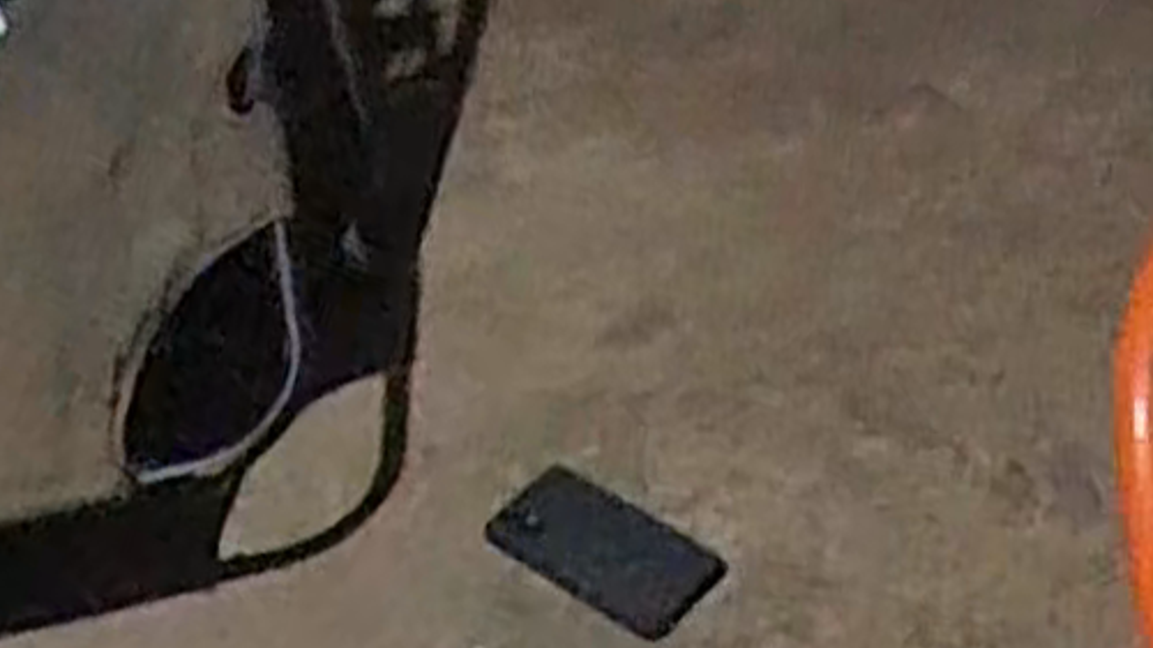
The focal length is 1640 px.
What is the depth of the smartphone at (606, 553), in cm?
104.5
